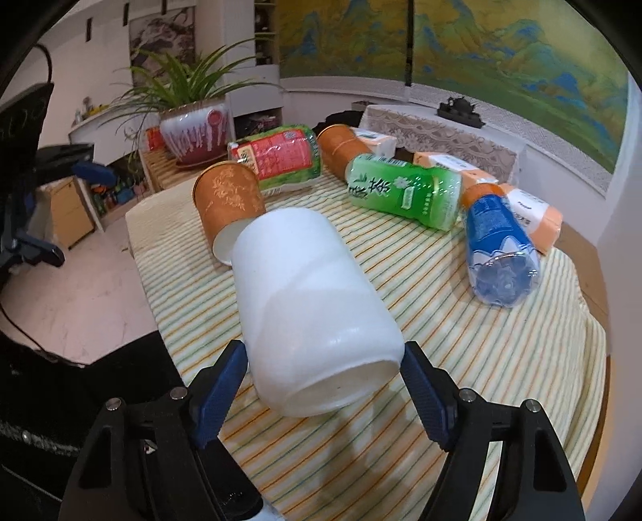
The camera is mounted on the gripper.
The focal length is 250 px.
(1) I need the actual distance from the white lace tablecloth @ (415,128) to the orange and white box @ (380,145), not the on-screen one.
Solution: Approximately 0.726 metres.
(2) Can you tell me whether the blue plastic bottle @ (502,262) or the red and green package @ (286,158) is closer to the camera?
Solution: The blue plastic bottle.
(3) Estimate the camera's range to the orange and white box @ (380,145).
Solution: Approximately 0.343 metres.
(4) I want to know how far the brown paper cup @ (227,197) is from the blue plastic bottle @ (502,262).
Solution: Approximately 0.216 metres.
